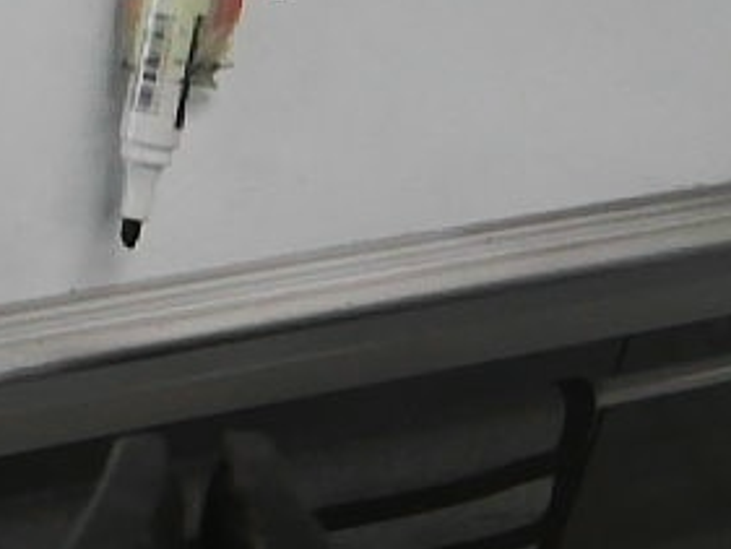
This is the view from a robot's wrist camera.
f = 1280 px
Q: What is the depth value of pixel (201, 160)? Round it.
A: 0.32 metres
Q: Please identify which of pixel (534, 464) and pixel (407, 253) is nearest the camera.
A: pixel (407, 253)
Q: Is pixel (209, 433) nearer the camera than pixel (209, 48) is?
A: no
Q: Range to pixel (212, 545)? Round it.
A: 0.10 metres
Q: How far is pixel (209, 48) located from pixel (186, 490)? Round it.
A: 0.21 metres
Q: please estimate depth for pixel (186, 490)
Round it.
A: 0.10 metres
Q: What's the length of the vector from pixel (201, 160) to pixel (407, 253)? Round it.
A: 0.06 metres
